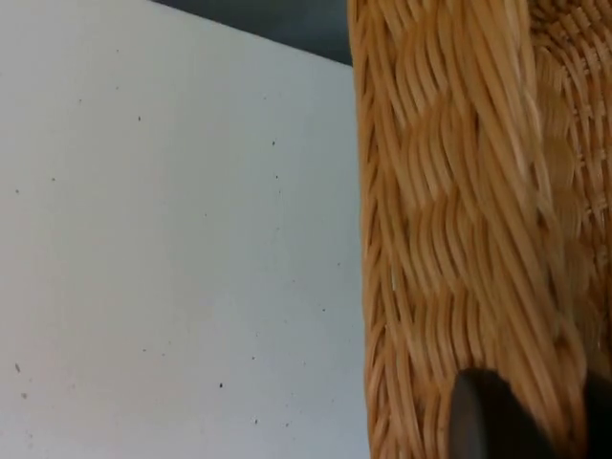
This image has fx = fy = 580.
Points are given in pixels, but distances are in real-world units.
| the spot at pixel (129, 110) / the spot at pixel (107, 390) distance | 12.9 cm |
| the spot at pixel (134, 68) / the spot at pixel (273, 163) distance | 9.0 cm |
| the spot at pixel (225, 266) / the spot at pixel (266, 366) distance | 5.8 cm |
| the spot at pixel (70, 262) camera range | 25.2 cm |
| range to the spot at pixel (225, 266) | 30.4 cm |
| the spot at pixel (134, 68) depth from viewpoint | 28.6 cm |
| how much farther the spot at pixel (273, 163) is than the spot at pixel (129, 110) | 5.5 cm |
